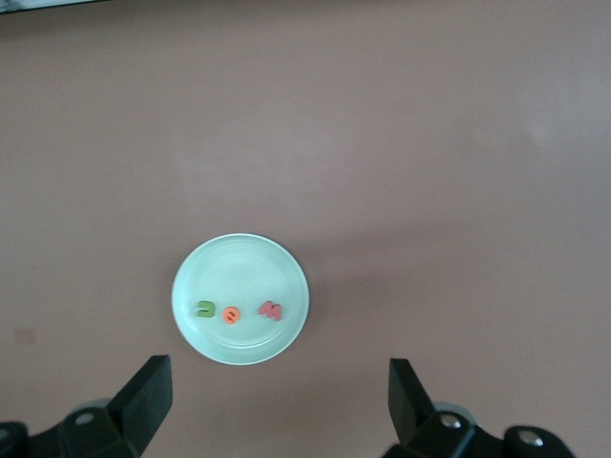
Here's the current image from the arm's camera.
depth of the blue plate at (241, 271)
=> 56 cm
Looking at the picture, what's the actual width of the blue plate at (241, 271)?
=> 20 cm
